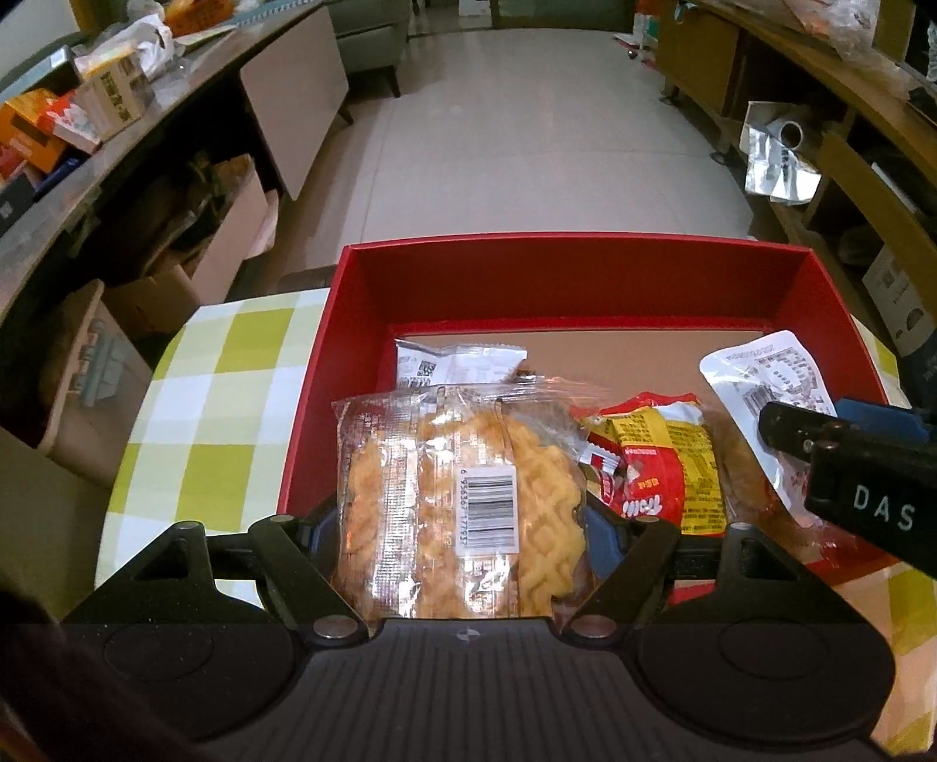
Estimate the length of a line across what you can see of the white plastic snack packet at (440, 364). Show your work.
Actual span ≈ 6.6 cm
Endpoints: (397, 364), (520, 364)
Span in pixels = 520 − 397 = 123 px
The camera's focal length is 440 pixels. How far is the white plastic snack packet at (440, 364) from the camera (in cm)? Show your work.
Distance = focal length × actual span ÷ span in pixels = 440 × 6.6 ÷ 123 = 23.6 cm
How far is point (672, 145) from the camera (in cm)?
87.2
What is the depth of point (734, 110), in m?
0.693
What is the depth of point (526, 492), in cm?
12.5
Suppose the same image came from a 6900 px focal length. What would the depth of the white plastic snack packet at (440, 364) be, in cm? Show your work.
Distance = focal length × actual span ÷ span in pixels = 6900 × 6.6 ÷ 123 = 370.2 cm
